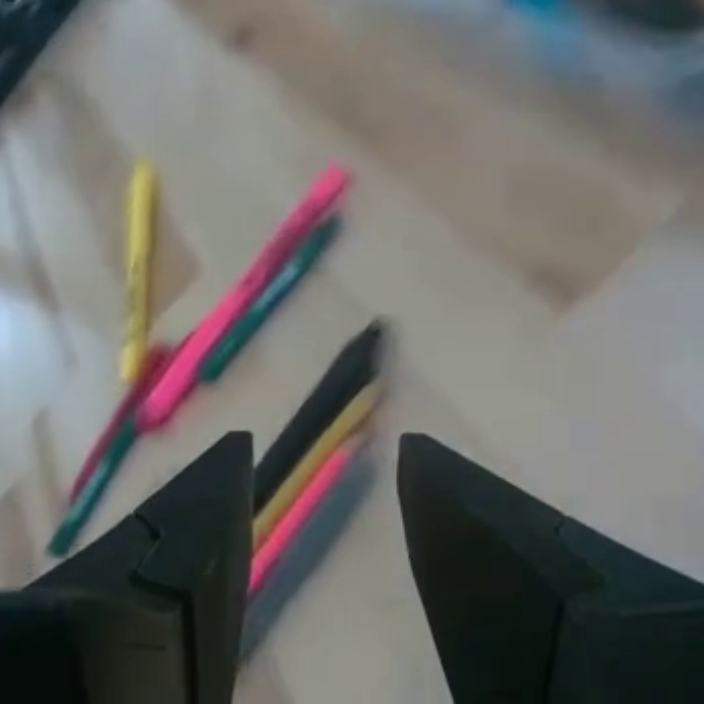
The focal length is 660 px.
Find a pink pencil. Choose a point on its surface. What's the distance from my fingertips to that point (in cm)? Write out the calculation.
Where the fingertips would meet: at (329, 459), depth ≈ 10.9 cm
Pink pencil: at (174, 383), depth ≈ 28.3 cm
Forward = object depth - fingertip depth = 28.3 - 10.9 = 17.4 cm
Right of the fingertips ≈ -5.0 cm
Down from the fingertips ≈ -0.3 cm
Total distance = √(forward² + right² + down²) = √(17.4² + (-5.0)² + (-0.3)²) = 18.1 cm
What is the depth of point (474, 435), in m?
0.20
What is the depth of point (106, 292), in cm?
36.3
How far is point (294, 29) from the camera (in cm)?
34.3
